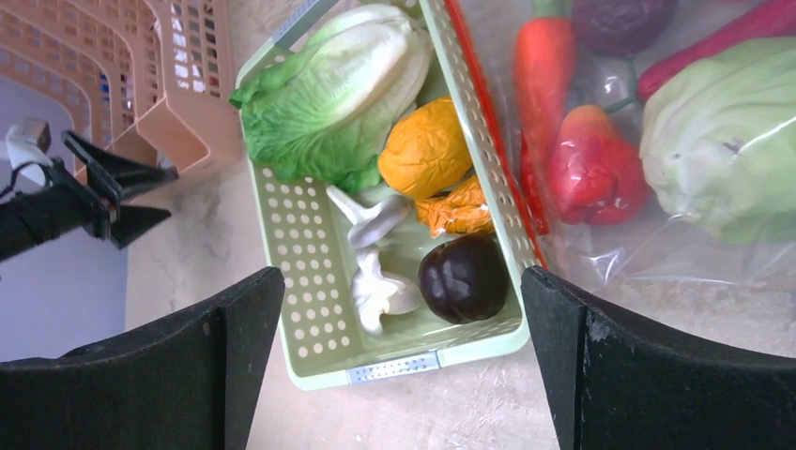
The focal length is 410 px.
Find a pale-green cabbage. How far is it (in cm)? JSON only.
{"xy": [720, 112], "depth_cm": 16.0}
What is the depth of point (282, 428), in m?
0.458
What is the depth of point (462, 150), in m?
0.284
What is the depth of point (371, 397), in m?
0.381
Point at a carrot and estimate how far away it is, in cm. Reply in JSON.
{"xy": [767, 21], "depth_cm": 19.9}
